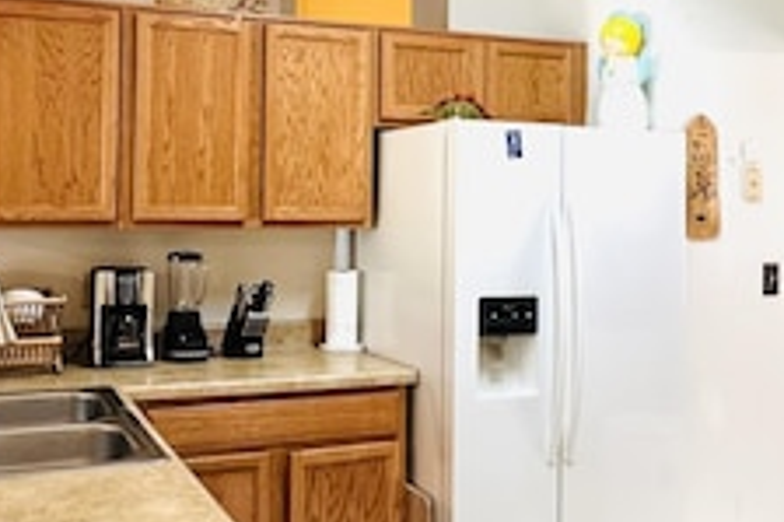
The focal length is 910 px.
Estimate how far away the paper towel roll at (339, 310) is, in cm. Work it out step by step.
Edge pixels: (342, 269), (342, 353)
True size ≈ 32.3 cm
Apparent size = 353 - 269 = 84 px
Depth = focal length * true size / apparent size = 910 * 32.3 / 84 = 349.9 cm
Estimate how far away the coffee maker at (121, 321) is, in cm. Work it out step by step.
Edge pixels: (120, 264), (120, 365)
True size ≈ 35.8 cm
Apparent size = 365 - 264 = 101 px
Depth = focal length * true size / apparent size = 910 * 35.8 / 101 = 322.6 cm
